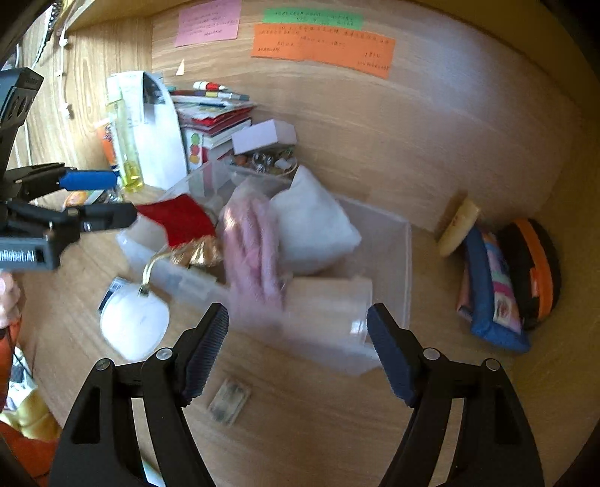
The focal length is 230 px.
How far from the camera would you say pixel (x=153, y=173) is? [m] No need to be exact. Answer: Approximately 0.33 m.
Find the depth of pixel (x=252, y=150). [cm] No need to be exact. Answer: The depth is 30 cm.
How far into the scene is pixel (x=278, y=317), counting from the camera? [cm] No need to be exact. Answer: Pixel (x=278, y=317) sits about 15 cm away.
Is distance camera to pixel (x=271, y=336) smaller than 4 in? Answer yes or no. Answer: no
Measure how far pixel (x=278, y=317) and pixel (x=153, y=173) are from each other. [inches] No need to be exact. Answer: It comes to 14 in.
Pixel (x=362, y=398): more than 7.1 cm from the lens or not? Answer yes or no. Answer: yes
